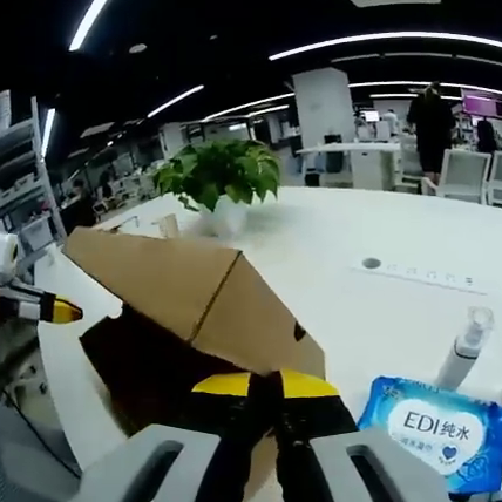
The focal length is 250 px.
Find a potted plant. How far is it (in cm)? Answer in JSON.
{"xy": [217, 177], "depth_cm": 63.1}
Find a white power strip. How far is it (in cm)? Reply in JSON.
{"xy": [371, 265], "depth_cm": 47.2}
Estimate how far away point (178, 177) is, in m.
0.642
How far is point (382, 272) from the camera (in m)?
0.444
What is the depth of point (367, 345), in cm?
30.2
